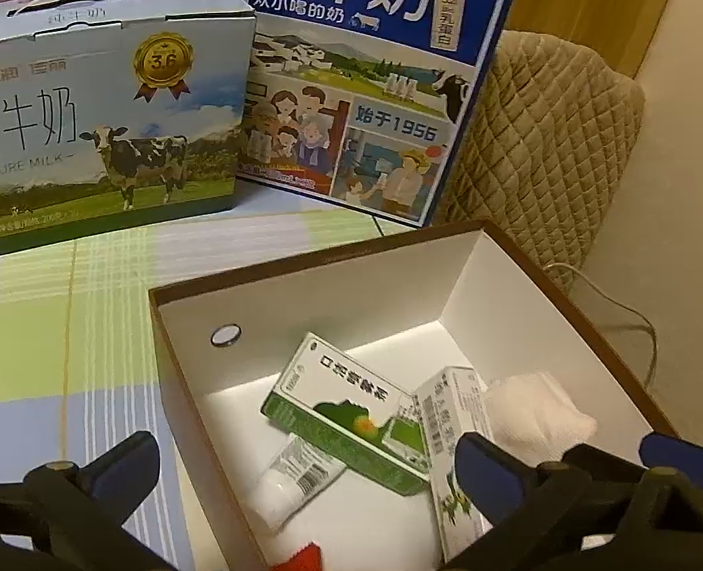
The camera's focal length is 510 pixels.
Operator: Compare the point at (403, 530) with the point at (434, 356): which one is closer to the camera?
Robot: the point at (403, 530)
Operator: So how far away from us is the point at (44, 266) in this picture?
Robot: about 37.8 cm
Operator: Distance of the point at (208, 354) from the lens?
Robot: about 30.3 cm
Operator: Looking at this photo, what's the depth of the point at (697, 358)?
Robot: about 68.9 cm
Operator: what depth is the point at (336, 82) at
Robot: about 43.2 cm
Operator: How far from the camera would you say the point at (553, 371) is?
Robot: about 33.7 cm
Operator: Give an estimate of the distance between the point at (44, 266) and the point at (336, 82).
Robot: about 30.5 cm
